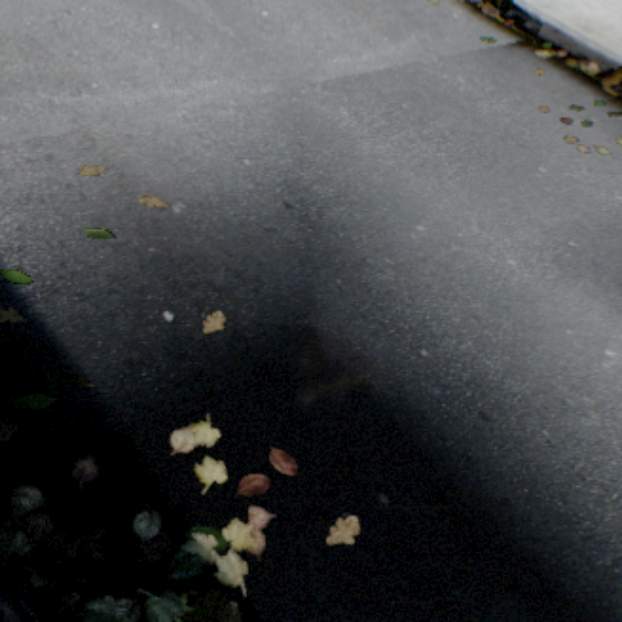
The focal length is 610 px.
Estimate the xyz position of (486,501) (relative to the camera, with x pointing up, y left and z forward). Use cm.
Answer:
(-93, -83, 292)

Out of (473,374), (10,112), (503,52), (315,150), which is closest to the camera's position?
(473,374)

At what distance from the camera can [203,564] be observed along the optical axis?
7.51 ft

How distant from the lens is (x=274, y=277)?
144 inches

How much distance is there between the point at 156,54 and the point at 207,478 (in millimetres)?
3954

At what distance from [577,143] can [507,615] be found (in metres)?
4.78

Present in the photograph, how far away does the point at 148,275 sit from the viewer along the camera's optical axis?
3371mm

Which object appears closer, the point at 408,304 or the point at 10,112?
the point at 408,304

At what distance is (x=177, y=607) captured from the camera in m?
2.14

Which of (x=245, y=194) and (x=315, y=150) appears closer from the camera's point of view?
(x=245, y=194)

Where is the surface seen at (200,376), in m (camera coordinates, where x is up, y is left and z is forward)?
(-0.34, 0.56, 2.97)

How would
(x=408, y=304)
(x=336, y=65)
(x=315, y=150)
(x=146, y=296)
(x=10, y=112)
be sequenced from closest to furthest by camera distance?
(x=146, y=296), (x=408, y=304), (x=10, y=112), (x=315, y=150), (x=336, y=65)

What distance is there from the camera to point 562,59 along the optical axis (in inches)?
295

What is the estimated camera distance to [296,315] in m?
3.47

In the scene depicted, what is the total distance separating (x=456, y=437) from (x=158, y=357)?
1.58 metres

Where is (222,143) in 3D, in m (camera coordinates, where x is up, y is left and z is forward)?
(1.18, 0.66, 4.53)

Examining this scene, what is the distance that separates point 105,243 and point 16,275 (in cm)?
55

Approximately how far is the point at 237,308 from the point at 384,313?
886 millimetres

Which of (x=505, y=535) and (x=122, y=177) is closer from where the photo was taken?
(x=505, y=535)

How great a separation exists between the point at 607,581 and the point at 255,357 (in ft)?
6.44

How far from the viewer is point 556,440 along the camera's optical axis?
3334 mm

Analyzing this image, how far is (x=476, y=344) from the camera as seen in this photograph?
3719 millimetres

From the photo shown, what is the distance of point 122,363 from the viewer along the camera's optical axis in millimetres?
2894
